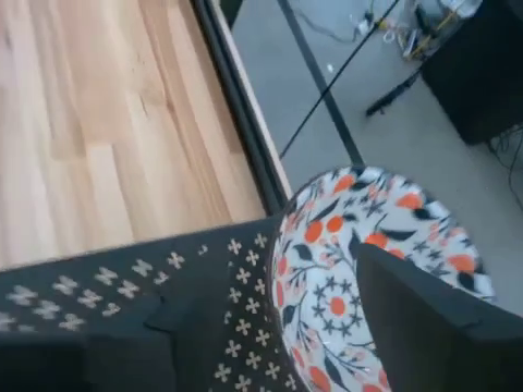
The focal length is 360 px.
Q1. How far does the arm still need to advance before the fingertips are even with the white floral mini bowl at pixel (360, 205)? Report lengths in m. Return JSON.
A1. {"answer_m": 0.081}

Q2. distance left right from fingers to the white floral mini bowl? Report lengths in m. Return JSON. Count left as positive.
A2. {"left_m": -0.042}

